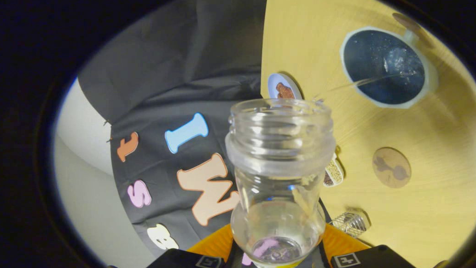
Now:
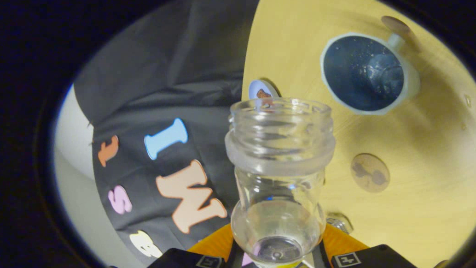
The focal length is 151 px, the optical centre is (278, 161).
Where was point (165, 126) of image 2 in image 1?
[185, 121]
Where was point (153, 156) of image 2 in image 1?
[173, 150]
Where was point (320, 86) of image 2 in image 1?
[341, 78]
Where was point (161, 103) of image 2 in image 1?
[179, 98]
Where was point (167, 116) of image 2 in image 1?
[187, 111]
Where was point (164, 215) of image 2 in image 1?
[183, 208]
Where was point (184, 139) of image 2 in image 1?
[204, 133]
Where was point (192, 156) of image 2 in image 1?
[213, 149]
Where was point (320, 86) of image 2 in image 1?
[341, 79]
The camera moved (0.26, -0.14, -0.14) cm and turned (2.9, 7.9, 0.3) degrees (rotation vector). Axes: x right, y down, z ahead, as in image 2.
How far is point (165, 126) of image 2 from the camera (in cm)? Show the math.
Same point in image 1: (185, 121)
Lens distortion: too large to triangulate
Depth: about 68.9 cm
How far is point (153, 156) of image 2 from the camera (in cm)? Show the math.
Same point in image 1: (173, 150)
Lens distortion: too large to triangulate
Depth: about 64.6 cm
